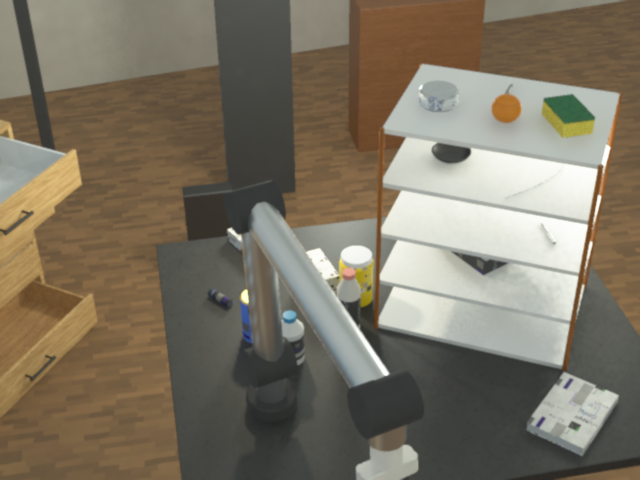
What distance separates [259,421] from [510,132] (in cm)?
80.7

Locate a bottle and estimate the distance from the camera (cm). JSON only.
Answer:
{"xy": [350, 294], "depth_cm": 231.7}

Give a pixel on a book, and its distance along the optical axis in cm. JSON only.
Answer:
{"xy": [572, 413], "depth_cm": 214.0}

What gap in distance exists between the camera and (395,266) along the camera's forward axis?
2.36 meters

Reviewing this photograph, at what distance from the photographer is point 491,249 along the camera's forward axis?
2.19 meters

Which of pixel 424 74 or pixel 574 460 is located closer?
pixel 574 460

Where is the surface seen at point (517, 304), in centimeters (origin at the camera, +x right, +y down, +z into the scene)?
(44.0, 14.4, 224.3)

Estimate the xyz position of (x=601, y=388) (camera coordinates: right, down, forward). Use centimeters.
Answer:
(61.4, 32.4, 220.0)

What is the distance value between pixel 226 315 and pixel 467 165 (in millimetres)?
690

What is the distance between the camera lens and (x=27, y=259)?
11.392 ft

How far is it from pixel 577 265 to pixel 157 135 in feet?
9.46

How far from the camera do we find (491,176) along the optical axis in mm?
2179

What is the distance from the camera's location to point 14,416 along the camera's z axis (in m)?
3.22

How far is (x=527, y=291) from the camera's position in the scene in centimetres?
228.0

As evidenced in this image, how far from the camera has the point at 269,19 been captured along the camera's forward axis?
3782mm

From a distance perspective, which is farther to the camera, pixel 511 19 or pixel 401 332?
pixel 511 19

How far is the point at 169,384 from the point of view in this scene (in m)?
3.33

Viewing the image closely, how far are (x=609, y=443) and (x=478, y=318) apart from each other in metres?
0.45

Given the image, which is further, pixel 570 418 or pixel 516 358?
pixel 516 358
